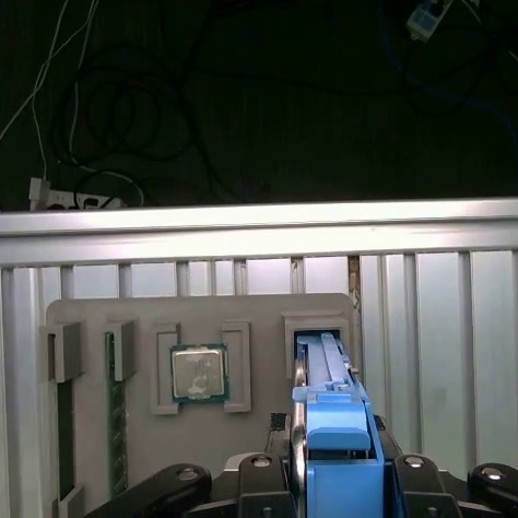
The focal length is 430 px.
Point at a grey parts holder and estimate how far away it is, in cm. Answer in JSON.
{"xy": [101, 322], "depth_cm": 28.9}
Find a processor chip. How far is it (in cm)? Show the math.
Location: (199, 372)
Endpoints: (171, 374), (227, 372)
Apparent size = √((227 - 171)² + (374 - 372)²) = 56 px
Real size ≈ 3.6 cm
Depth = focal length × real size / apparent size = 430 × 3.6 / 56 = 27.6 cm
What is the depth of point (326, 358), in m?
0.198
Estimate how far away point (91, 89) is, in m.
1.120
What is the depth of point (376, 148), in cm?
114.5
